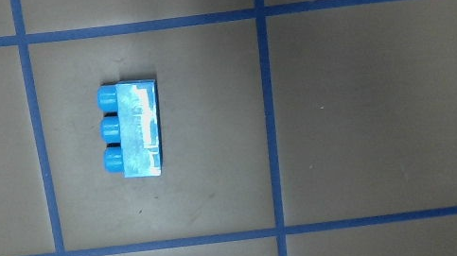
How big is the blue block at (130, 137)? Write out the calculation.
Actual size ≈ 9.3 cm
Edge pixels: (126, 82), (133, 176)
Size in the image = √((133 − 126)² + (176 − 82)²) = 94 px
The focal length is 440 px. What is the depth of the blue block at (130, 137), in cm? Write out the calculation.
Depth = focal length × actual size ÷ size in the image = 440 × 9.3 ÷ 94 = 43.5 cm
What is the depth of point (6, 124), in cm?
45.4
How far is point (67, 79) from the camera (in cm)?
44.8
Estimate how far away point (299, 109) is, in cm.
45.7
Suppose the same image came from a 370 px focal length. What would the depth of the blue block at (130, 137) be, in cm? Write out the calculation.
Depth = focal length × actual size ÷ size in the image = 370 × 9.3 ÷ 94 = 36.6 cm
